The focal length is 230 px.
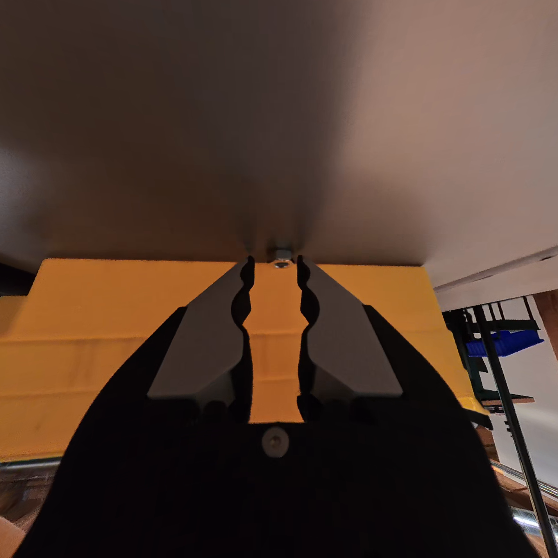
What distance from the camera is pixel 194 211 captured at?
0.106 metres

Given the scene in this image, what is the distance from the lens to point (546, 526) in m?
1.151

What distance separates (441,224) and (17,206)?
0.197 m

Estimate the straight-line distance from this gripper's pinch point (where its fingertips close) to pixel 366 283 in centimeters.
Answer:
7.0

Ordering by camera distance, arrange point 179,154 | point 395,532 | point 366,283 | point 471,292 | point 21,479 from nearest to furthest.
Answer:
point 395,532 → point 179,154 → point 366,283 → point 471,292 → point 21,479

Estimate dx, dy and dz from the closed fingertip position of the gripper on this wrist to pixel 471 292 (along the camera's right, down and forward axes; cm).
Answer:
(24.5, 3.1, 14.3)

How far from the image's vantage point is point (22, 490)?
3.529 m

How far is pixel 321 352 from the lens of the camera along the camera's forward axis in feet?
0.246

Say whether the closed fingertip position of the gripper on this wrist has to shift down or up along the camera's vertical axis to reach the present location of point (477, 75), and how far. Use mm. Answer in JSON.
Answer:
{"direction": "up", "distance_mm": 35}

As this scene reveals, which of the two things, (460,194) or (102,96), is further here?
(460,194)

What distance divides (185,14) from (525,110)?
0.088 metres

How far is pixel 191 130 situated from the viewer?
0.220ft

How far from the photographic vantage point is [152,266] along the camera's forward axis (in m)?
0.152

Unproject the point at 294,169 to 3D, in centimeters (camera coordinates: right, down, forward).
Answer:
(0.6, -3.9, 8.3)

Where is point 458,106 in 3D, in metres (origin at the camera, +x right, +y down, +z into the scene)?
(0.048, -0.046, 0.063)

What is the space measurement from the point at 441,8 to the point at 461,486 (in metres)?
0.093

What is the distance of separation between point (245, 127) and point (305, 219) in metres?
0.056

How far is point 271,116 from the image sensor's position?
0.064 m

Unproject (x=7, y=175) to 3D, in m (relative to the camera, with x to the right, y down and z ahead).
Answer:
(-0.094, -0.036, 0.081)

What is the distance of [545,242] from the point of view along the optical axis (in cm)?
15.3

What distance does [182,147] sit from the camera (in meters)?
0.072

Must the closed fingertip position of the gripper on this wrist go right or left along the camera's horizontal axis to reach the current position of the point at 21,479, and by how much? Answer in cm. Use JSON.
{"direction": "left", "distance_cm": 385.7}

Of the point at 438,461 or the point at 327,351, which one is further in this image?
the point at 327,351

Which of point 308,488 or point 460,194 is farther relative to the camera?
point 460,194

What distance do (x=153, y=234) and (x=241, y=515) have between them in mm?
121

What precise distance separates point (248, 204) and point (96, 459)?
0.302ft

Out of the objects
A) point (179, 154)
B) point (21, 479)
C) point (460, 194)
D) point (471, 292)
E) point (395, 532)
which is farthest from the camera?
point (21, 479)
